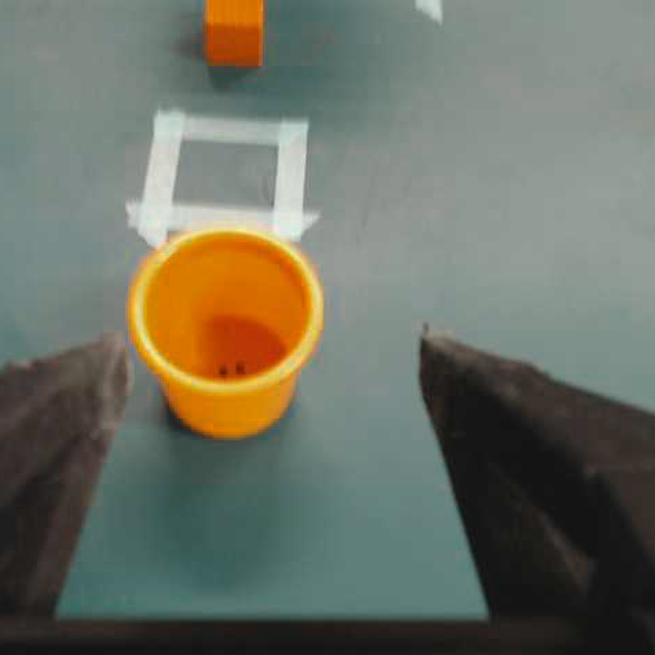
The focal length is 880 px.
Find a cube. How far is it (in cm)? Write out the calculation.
Pixel: (233, 29)
Endpoints: (204, 33), (263, 33)
Size in pixels = 263 - 204 = 59 px
Real size ≈ 2.6 cm
Depth = focal length * real size / size in pixels = 880 * 2.6 / 59 = 38.8 cm
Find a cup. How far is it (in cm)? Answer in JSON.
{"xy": [227, 328], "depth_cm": 31.5}
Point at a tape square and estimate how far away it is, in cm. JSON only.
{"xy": [224, 176], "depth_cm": 36.6}
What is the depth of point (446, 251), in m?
0.350
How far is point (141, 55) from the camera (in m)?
0.402
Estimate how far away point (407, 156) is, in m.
0.377
